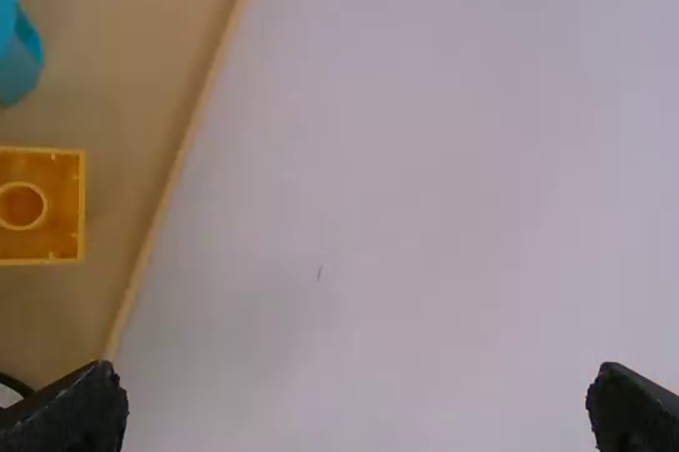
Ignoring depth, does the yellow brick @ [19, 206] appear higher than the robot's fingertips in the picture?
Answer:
Yes.
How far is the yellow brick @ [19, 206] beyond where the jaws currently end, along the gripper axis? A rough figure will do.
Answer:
About 5 cm.
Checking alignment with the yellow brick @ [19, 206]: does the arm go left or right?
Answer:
Looks like left.
